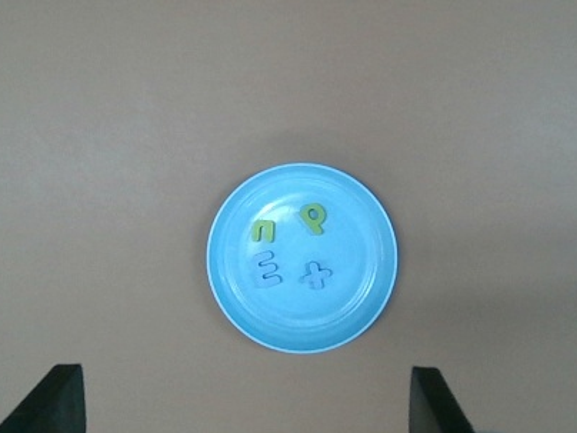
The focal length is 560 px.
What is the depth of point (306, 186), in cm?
59.8
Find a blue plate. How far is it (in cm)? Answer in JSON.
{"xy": [300, 243], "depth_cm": 60.0}
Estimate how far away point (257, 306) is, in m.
0.598
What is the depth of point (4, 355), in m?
0.611
